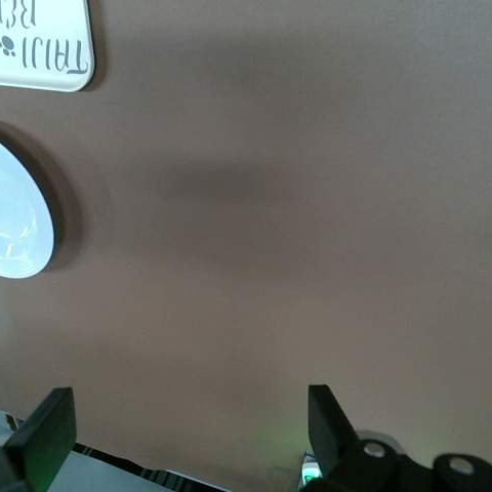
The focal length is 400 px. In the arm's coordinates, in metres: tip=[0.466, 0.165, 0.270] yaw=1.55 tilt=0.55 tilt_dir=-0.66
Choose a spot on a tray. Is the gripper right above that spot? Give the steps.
Tray: pixel (16, 43)
Going straight down, the gripper lands at: (300, 171)
Offset right in the image ≈ -0.300 m
Offset up in the image ≈ 0.105 m
Image right, in the arm's axes = (cos(yaw), sin(yaw)) = (cos(1.55), sin(1.55)) = (0.021, 1.000)
Image up, in the arm's axes = (-sin(yaw), cos(yaw)) = (-1.000, 0.021)
Move = offset right × image right + offset up × image up = -0.300 × (0.021, 1.000) + 0.105 × (-1.000, 0.021) = (-0.111, -0.298) m
Goal = tip + move = (0.466, 0.165) + (-0.111, -0.298) = (0.355, -0.133) m
Distance to move = √((-0.111)² + (-0.298)²) = 0.318 m
Lined up (within 0.02 m)? 0.318 ≥ 0.02, so no
